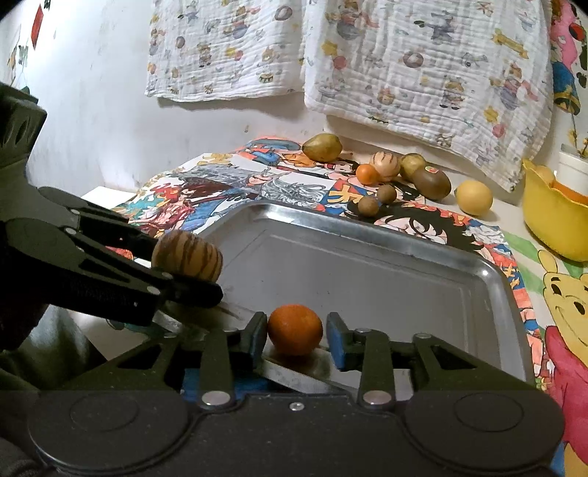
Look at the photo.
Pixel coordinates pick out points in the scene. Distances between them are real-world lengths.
The distance from pixel column 229, row 31 to pixel column 469, row 304 is 26.8 inches.
Seen from the camera, pixel column 191, row 401 lies at a depth of 2.1 inches.
Pixel column 193, row 276 lies at roughly 6.8 inches from the camera.
distance from pixel column 191, row 401 to pixel column 193, row 276 is roughly 5.1 inches
As for pixel column 229, row 31 and pixel column 203, row 179, the farther away is pixel column 229, row 31.
